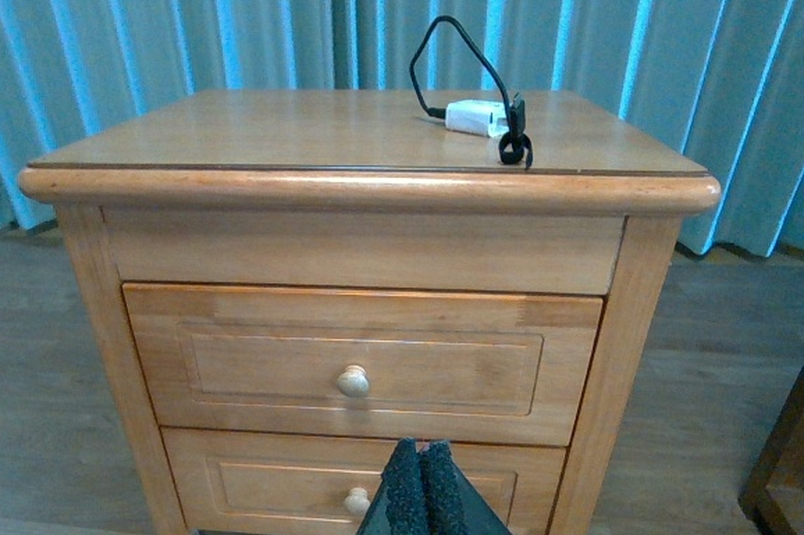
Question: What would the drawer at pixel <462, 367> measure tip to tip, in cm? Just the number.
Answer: 37.0

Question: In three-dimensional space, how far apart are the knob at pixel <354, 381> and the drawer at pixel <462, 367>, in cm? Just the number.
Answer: 8.9

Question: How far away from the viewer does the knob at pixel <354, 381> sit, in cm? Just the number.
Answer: 44.4

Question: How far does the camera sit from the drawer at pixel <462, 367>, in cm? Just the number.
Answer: 45.0

